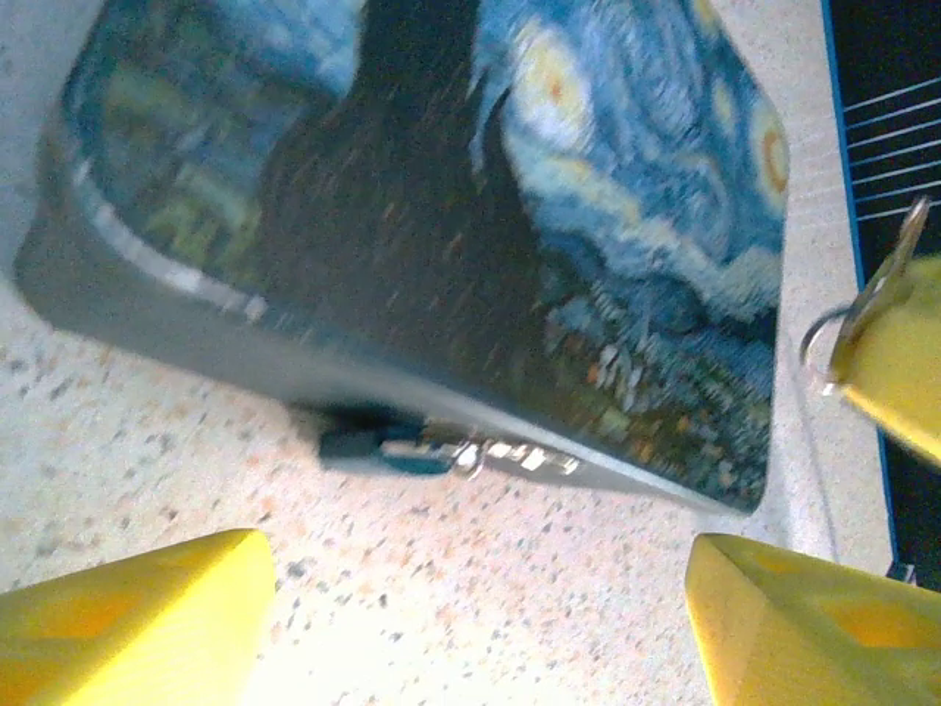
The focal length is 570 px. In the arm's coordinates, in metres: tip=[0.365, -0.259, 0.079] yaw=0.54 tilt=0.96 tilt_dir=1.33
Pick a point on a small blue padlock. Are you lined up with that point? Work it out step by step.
Small blue padlock: at (371, 446)
Where the gripper would land if lowered straight down: (287, 518)
Offset right in the picture ≈ 0.007 m
Offset up in the picture ≈ 0.018 m
Picture right, in the arm's axes = (cos(yaw), sin(yaw)) = (cos(0.54), sin(0.54)) = (0.858, 0.514)
Picture up, in the arm's axes = (-sin(yaw), cos(yaw)) = (-0.514, 0.858)
Move = offset right × picture right + offset up × picture up = 0.007 × (0.858, 0.514) + 0.018 × (-0.514, 0.858) = (-0.003, 0.019) m
Goal = tip + move = (0.365, -0.259) + (-0.003, 0.019) = (0.362, -0.240) m
Distance to move = √((-0.003)² + 0.019²) = 0.019 m
Lined up (within 0.02 m)? 0.019 < 0.02, so yes
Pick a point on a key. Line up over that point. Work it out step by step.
Key: at (885, 289)
Where the gripper would land if lowered straight down: (287, 518)
Offset right in the picture ≈ 0.059 m
Offset up in the picture ≈ 0.048 m
Picture right, in the arm's axes = (cos(yaw), sin(yaw)) = (cos(0.54), sin(0.54)) = (0.858, 0.514)
Picture up, in the arm's axes = (-sin(yaw), cos(yaw)) = (-0.514, 0.858)
Move = offset right × picture right + offset up × picture up = 0.059 × (0.858, 0.514) + 0.048 × (-0.514, 0.858) = (0.026, 0.072) m
Goal = tip + move = (0.365, -0.259) + (0.026, 0.072) = (0.391, -0.187) m
Distance to move = √(0.026² + 0.072²) = 0.077 m
Already lined up (within 0.02 m)? 0.077 ≥ 0.02, so no
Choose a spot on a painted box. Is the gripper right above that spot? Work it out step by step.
Painted box: at (443, 206)
Where the gripper would land if lowered straight down: (287, 518)
Offset right in the picture ≈ -0.018 m, ignoring height (the point only appears right of the landing spot because of the viewpoint)
Offset up in the picture ≈ 0.052 m
Picture right, in the arm's axes = (cos(yaw), sin(yaw)) = (cos(0.54), sin(0.54)) = (0.858, 0.514)
Picture up, in the arm's axes = (-sin(yaw), cos(yaw)) = (-0.514, 0.858)
Move = offset right × picture right + offset up × picture up = -0.018 × (0.858, 0.514) + 0.052 × (-0.514, 0.858) = (-0.042, 0.035) m
Goal = tip + move = (0.365, -0.259) + (-0.042, 0.035) = (0.323, -0.224) m
Distance to move = √((-0.042)² + 0.035²) = 0.055 m
Lined up (within 0.02 m)? 0.055 ≥ 0.02, so no
